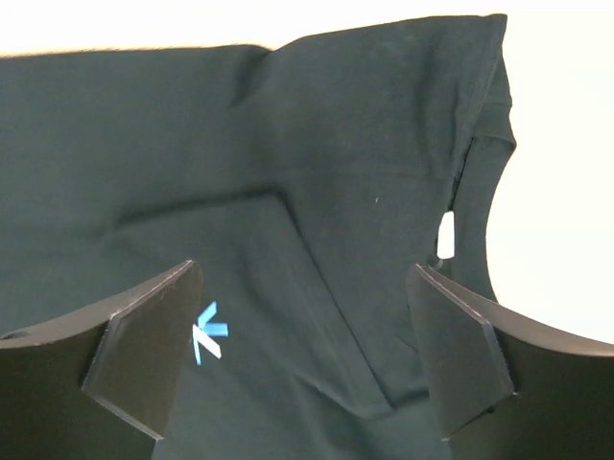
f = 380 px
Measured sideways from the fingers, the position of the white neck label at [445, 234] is 9.9 cm right.
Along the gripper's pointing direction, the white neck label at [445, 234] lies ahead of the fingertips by 8.6 cm.
